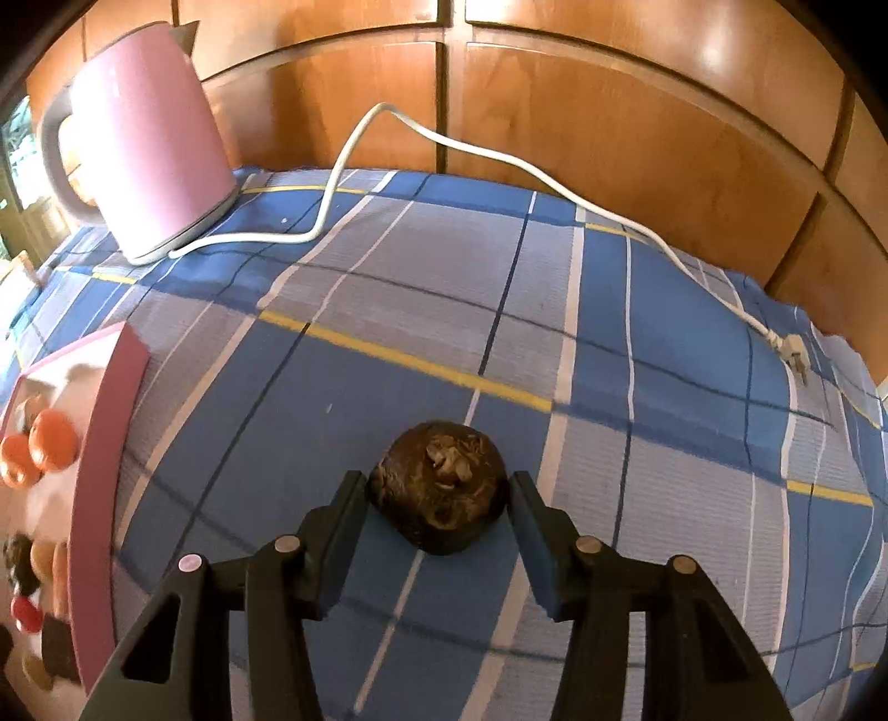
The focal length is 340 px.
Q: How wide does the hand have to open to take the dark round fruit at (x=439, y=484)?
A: 4.5 cm
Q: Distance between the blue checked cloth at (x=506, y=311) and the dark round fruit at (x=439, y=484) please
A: 11.4 cm
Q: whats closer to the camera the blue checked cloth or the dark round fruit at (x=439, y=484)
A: the dark round fruit
